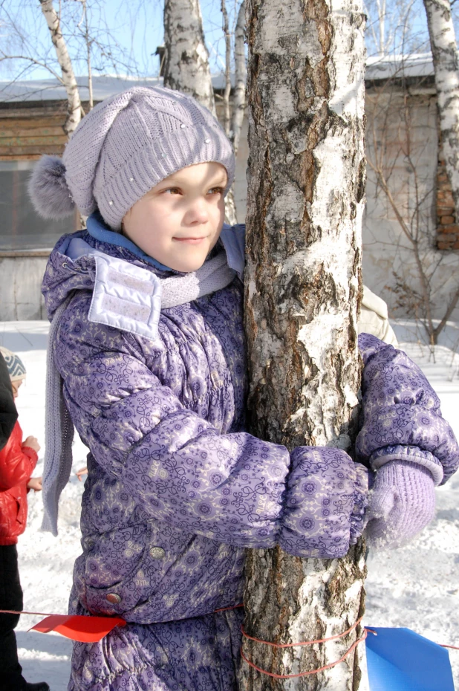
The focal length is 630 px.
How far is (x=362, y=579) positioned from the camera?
4.35ft

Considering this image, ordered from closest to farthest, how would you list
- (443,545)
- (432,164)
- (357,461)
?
(357,461) < (443,545) < (432,164)

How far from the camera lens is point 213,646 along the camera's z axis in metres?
1.39

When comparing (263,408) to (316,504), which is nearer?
(316,504)

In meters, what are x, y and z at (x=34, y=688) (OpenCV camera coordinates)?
(-0.69, 1.21, 2.24)

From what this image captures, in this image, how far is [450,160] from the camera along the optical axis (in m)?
5.67

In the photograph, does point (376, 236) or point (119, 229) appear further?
point (376, 236)

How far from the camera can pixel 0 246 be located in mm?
10398

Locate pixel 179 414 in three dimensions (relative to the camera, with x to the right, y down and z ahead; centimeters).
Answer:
(-9, 12, 113)

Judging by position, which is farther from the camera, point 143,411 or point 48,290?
point 48,290

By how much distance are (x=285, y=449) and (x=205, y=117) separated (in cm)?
70

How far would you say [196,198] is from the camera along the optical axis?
1.28 metres

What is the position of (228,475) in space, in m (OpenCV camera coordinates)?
(0.00, 0.22, 1.09)

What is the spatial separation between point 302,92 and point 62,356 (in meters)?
0.68

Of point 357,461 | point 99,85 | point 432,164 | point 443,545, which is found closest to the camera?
point 357,461

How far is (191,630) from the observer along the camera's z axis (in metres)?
1.37

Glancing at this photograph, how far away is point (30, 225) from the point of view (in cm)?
1029

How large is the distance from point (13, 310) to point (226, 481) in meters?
9.64

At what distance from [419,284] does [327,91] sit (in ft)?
26.3

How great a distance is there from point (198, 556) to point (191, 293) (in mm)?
543

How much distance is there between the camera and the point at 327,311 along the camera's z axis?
1264 millimetres

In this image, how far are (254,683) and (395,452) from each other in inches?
23.8

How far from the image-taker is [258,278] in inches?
51.3
